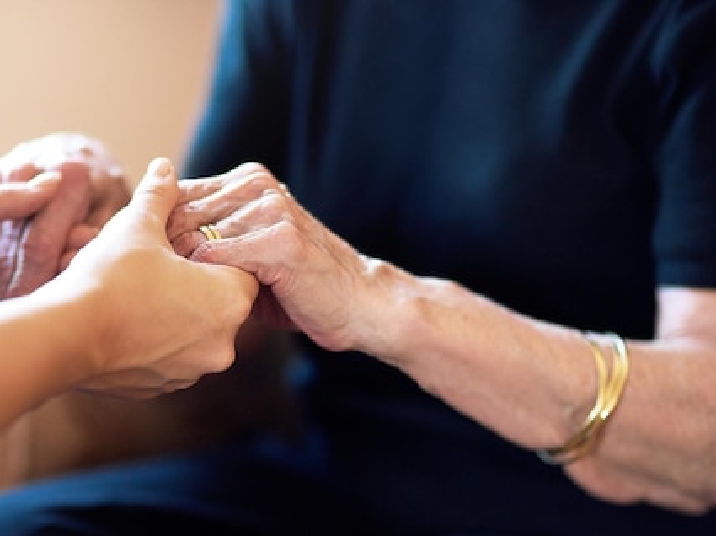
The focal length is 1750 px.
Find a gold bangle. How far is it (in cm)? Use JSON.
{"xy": [602, 400], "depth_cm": 79.6}
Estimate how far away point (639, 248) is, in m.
0.849
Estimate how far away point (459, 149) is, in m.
0.875
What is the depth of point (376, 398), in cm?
93.9
